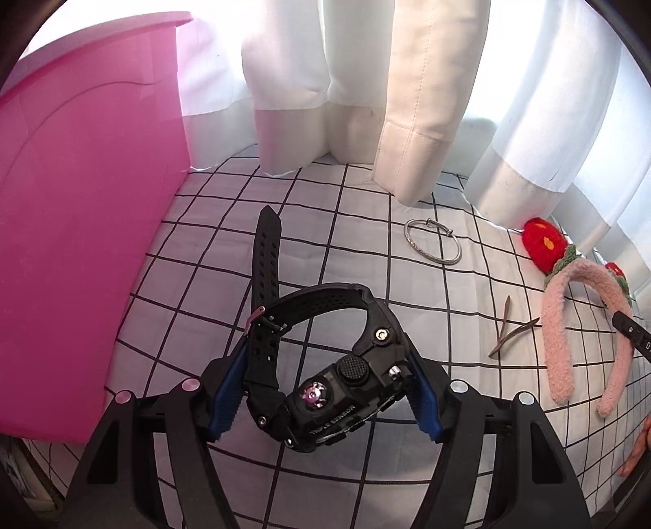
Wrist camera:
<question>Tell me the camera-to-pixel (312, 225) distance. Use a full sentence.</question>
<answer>Pixel (312, 225) sits 20.0 cm from the camera.</answer>
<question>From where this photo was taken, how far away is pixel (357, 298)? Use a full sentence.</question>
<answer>In this image, the depth of pixel (357, 298) is roughly 10.9 cm.</answer>
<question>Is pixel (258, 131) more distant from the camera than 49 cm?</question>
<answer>No.</answer>
